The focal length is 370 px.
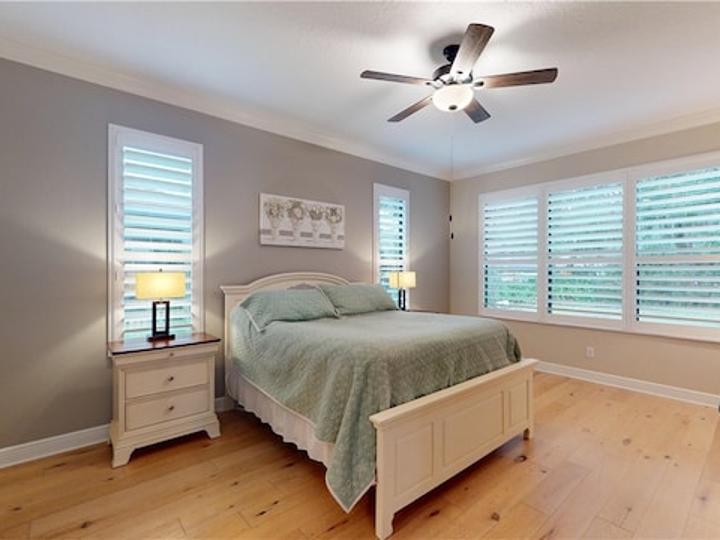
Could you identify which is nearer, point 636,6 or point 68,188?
point 636,6

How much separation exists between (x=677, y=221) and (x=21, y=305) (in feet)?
17.3

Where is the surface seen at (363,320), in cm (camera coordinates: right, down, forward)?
(4, 42, 310)

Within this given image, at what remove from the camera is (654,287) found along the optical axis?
3.51 m

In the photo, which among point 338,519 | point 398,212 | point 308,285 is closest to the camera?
point 338,519

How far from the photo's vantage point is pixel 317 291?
3.37 meters

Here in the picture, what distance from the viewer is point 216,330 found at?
332cm

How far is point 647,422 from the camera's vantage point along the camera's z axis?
2.89 metres

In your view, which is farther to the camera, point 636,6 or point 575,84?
point 575,84

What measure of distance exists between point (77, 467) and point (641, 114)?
5193 millimetres

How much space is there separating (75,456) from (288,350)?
5.25 ft

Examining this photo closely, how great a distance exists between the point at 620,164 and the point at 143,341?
4.66 m

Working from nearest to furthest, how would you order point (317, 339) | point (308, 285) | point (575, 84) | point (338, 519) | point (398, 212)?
1. point (338, 519)
2. point (317, 339)
3. point (575, 84)
4. point (308, 285)
5. point (398, 212)

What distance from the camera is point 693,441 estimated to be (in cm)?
255

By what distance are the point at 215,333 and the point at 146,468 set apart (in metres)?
1.13

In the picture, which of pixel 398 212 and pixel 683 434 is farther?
pixel 398 212

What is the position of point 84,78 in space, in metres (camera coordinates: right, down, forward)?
(-1.93, -1.35, 2.77)

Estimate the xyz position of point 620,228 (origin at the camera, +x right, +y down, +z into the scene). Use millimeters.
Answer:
(2712, -427, 3738)

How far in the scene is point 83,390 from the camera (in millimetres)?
2765

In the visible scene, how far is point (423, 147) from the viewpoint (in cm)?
438

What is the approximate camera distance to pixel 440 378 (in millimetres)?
2140

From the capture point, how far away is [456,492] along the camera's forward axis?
2.08m

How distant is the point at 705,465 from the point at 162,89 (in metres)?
4.65
